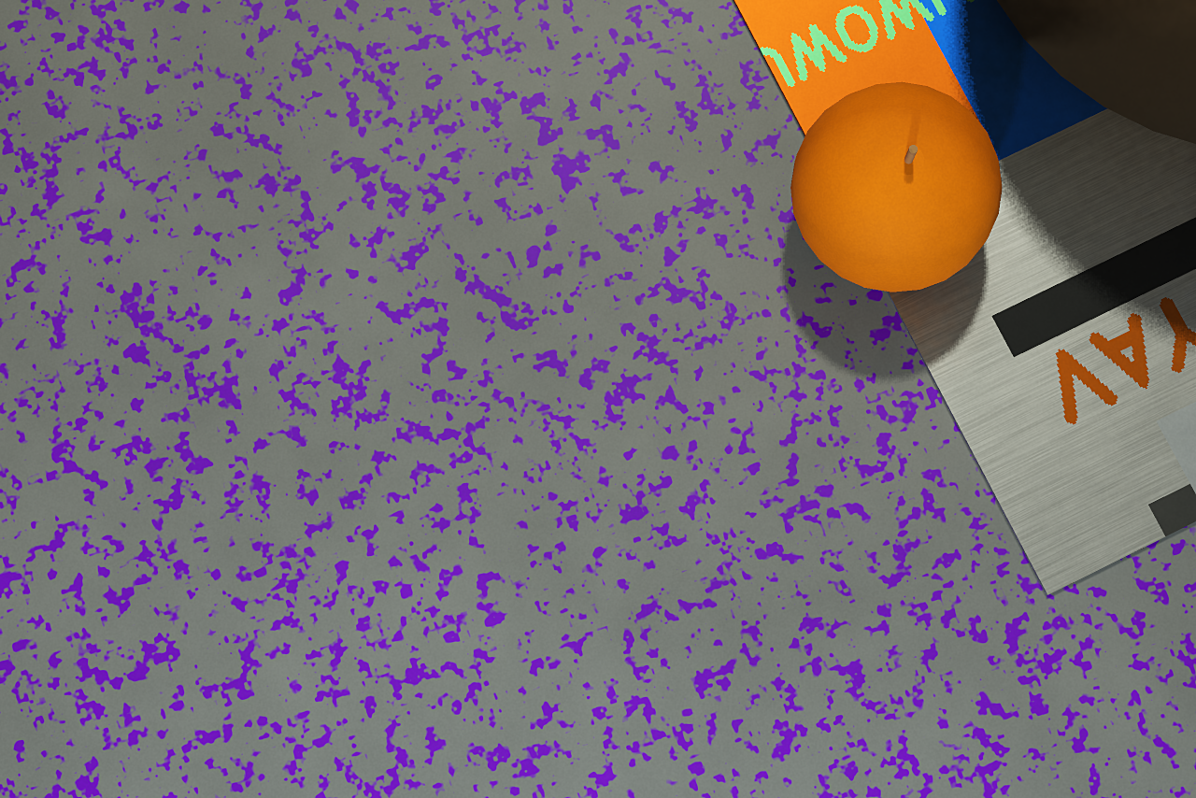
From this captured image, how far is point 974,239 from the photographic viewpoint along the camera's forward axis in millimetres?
656

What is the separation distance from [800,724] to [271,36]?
27.2 cm

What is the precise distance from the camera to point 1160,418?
688mm

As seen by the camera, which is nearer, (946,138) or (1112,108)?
(946,138)

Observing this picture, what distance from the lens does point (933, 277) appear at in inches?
26.01

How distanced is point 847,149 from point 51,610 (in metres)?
0.275

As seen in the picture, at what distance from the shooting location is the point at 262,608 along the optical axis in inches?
26.74

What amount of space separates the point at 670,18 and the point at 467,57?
0.066 m

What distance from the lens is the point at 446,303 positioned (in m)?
0.697

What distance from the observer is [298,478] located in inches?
27.03

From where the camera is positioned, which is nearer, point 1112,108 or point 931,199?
point 931,199

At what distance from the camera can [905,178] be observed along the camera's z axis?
0.643 meters

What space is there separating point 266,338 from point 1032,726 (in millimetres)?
261

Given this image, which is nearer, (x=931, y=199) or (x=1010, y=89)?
(x=931, y=199)

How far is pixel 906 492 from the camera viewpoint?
0.685 meters

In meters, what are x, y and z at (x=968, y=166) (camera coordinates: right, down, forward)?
(0.107, -0.067, 0.647)

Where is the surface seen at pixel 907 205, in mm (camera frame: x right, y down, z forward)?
(89, -55, 643)

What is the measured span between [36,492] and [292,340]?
9.0 centimetres

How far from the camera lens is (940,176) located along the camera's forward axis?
25.34 inches

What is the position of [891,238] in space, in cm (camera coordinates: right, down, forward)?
(8.5, -4.6, 64.7)

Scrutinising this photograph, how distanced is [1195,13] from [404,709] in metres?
0.303
